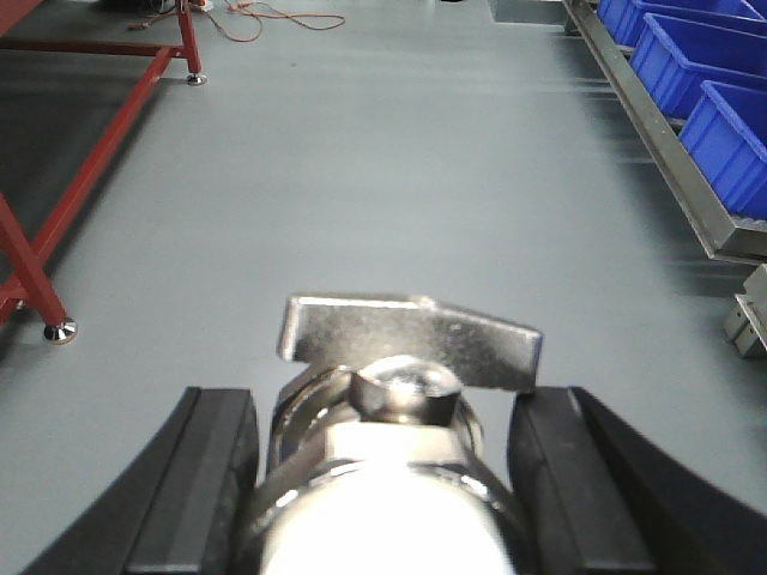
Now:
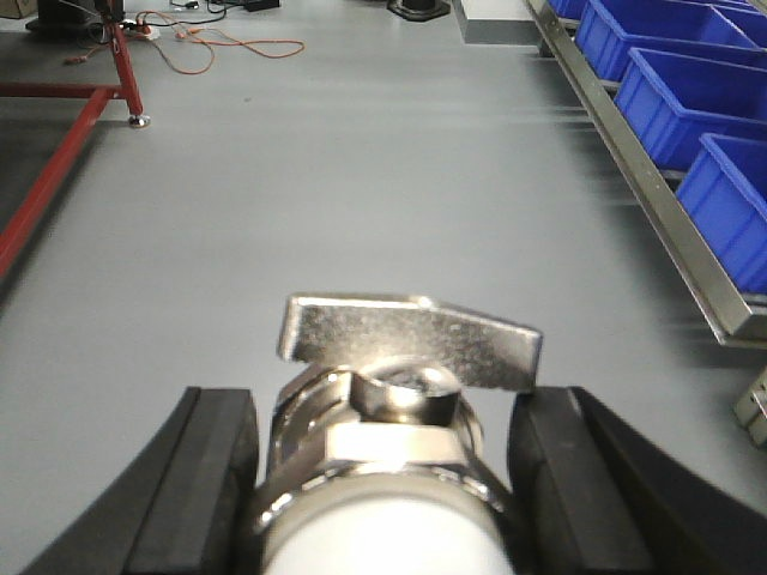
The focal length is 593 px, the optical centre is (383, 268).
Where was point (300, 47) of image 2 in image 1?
[341, 21]
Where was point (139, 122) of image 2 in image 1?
[197, 80]
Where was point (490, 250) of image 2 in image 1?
[512, 196]
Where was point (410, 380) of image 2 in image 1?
moved
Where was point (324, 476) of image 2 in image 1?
moved
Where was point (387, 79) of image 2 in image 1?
[421, 50]
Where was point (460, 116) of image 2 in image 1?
[488, 83]
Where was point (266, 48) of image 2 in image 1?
[310, 21]
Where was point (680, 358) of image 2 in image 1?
[680, 289]
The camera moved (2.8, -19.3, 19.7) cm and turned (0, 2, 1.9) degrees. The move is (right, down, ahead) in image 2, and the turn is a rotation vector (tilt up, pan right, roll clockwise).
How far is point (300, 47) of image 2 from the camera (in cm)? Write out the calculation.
In image 1: (341, 21)
Lens distortion: small
Corrected for the turn = (341, 21) rotated by (0, -2, -1.9) degrees = (312, 22)
Disparity in y = 22 - 47 = -25 px
Pixels from centre = 22 - 268 = -246 px
Depth = (focal length · move down - pixels from centre · move ahead) / disparity = (593 · (-19.3) - (-246) · 19.7) / (-25) = (-11444.9 - (-4846.2)) / (-25) = -6598.7 / (-25) = 263.9 cm
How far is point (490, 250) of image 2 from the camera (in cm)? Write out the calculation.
In image 1: (512, 196)
Lens distortion: small
Corrected for the turn = (512, 196) rotated by (0, -2, -1.9) degrees = (488, 193)
Disparity in y = 193 - 250 = -57 px
Pixels from centre = 193 - 268 = -75 px
Depth = (focal length · move down - pixels from centre · move ahead) / disparity = (593 · (-19.3) - (-75) · 19.7) / (-57) = (-11444.9 - (-1477.5)) / (-57) = -9967.4 / (-57) = 174.9 cm
